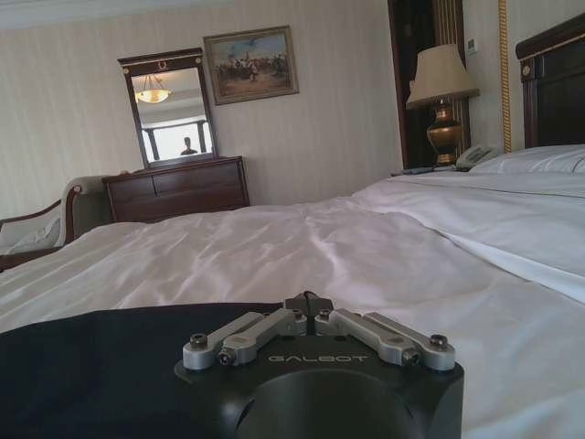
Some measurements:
Q: Is the spot at pixel (416, 88) less than 4 m from the camera? Yes or no?
A: yes
Q: Is the spot at pixel (90, 195) less than 2 m from the camera? Yes or no?
A: no
Q: Is the spot at pixel (254, 122) less than 8 m from the camera? Yes or no?
A: yes
Q: Is the spot at pixel (90, 16) less than 5.6 m from the camera? Yes or no?
A: yes
